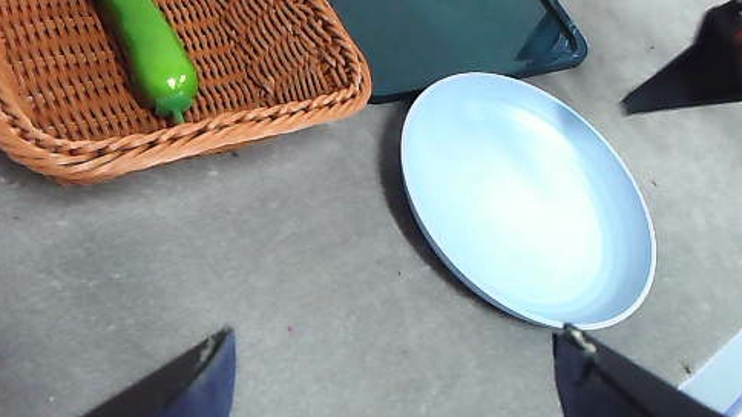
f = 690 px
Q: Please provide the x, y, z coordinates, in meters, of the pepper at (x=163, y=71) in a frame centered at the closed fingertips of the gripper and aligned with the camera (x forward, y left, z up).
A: (0.223, 0.119, 0.097)
